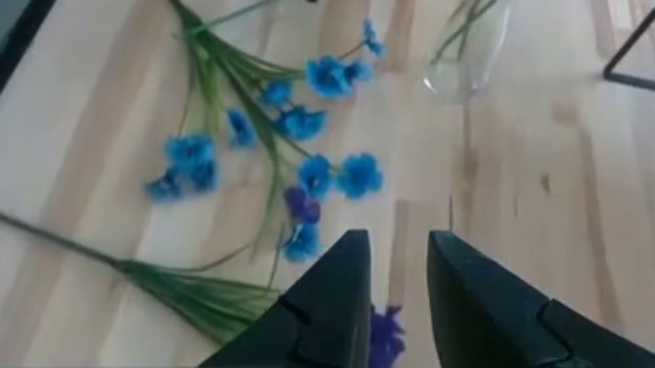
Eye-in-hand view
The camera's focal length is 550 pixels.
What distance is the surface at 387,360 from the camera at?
0.343 m

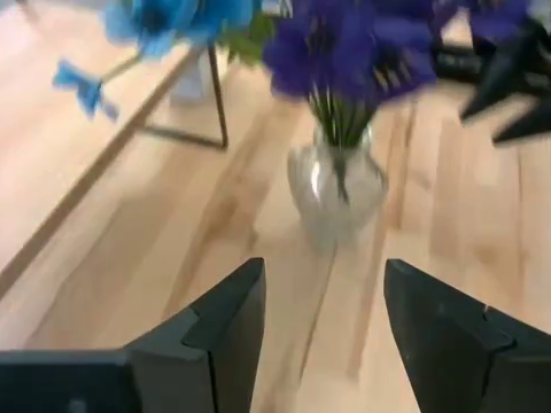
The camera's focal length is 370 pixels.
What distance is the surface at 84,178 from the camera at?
0.237 m

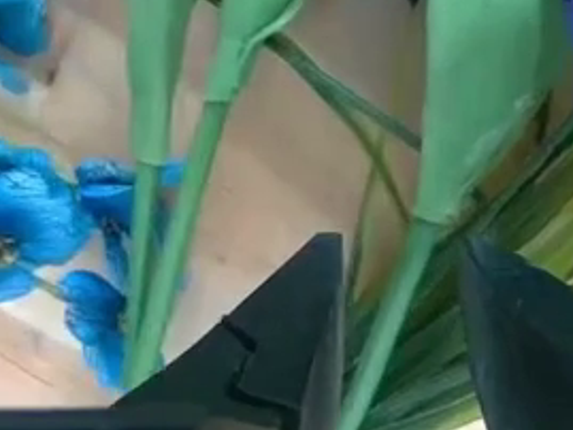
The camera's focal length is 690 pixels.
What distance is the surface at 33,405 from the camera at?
0.182 m

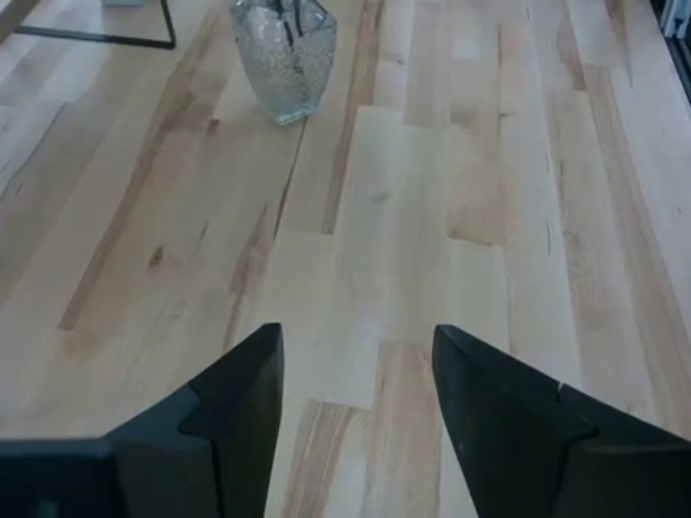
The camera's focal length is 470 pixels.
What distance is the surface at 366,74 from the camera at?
0.470 m

